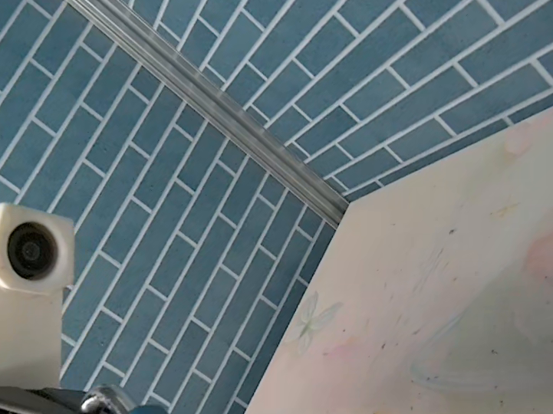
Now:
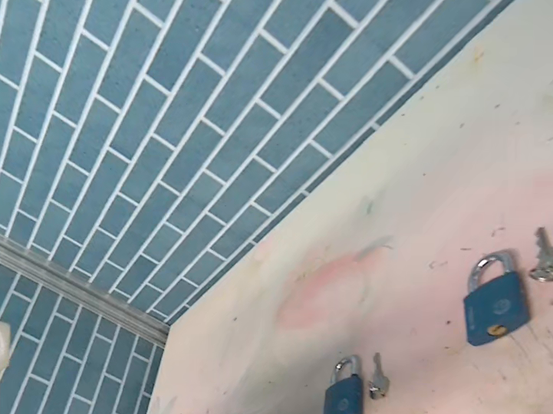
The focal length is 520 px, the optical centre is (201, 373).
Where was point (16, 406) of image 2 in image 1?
[157, 267]
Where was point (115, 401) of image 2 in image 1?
[264, 281]
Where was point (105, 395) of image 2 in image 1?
[255, 271]
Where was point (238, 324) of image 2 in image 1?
[456, 241]
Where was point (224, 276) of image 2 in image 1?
[446, 158]
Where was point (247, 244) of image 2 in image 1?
[497, 121]
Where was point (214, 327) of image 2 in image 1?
[416, 230]
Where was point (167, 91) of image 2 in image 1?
out of view
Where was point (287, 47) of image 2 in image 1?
out of view
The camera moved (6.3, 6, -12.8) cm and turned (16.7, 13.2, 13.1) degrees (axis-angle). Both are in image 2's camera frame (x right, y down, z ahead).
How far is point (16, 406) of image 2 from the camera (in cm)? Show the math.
In image 1: (157, 267)
Lens distortion: small, but non-square pixels can throw off triangulation
Estimated depth ≈ 87.6 cm
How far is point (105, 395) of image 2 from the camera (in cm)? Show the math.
In image 1: (255, 271)
Lens distortion: small, but non-square pixels can throw off triangulation
Estimated depth ≈ 96.6 cm
